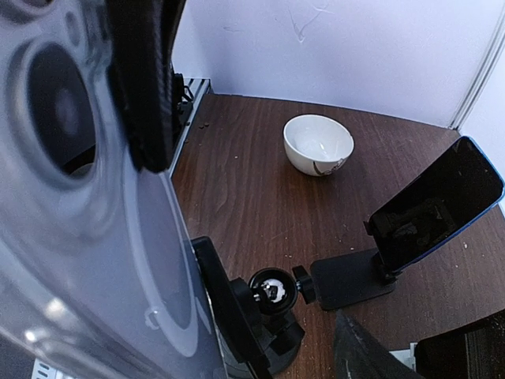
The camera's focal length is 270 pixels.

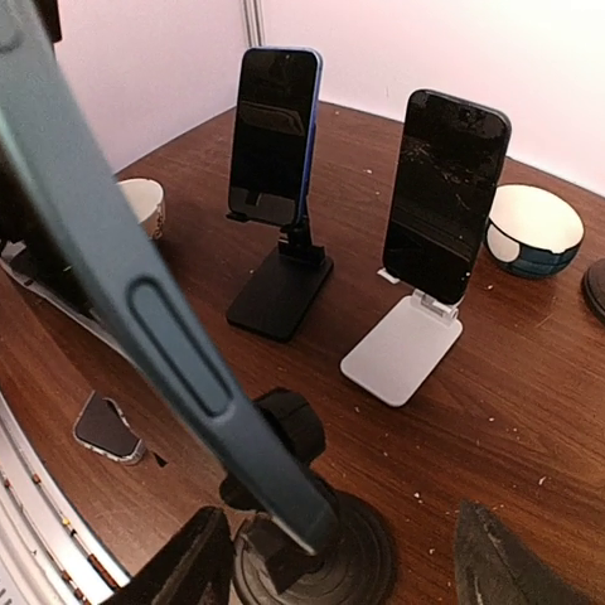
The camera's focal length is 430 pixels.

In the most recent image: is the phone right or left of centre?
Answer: right
